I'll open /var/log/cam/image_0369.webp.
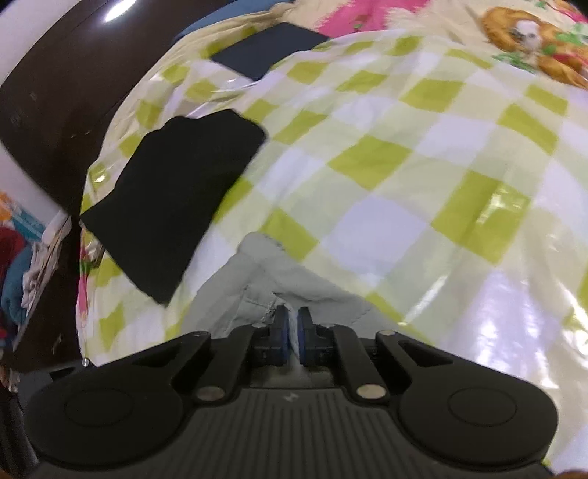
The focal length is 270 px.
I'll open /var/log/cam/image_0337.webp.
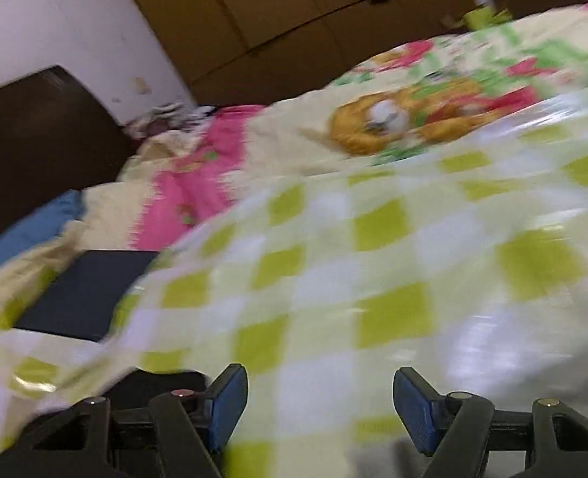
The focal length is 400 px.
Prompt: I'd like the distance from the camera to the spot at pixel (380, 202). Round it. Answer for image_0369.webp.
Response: 0.19 m

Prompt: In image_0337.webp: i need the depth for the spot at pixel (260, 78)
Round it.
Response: 2.09 m

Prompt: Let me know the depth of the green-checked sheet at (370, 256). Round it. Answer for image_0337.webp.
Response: 0.33 m

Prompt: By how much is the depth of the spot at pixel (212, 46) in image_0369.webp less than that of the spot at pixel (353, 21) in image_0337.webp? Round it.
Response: 1.40 m

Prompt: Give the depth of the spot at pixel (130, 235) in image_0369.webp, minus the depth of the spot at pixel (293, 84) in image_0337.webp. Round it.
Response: -1.83 m

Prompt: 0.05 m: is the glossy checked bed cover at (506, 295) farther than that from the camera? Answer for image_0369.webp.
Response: yes

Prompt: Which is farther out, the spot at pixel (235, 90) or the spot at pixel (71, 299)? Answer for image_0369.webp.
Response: the spot at pixel (71, 299)

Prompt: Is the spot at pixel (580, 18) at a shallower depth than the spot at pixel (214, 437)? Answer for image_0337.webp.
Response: no

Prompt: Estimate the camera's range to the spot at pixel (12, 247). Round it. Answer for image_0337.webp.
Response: 0.58 m

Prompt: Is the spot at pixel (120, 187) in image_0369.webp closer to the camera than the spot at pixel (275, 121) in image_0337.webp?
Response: yes

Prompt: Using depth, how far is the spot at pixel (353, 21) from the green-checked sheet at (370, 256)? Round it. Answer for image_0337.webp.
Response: 1.93 m

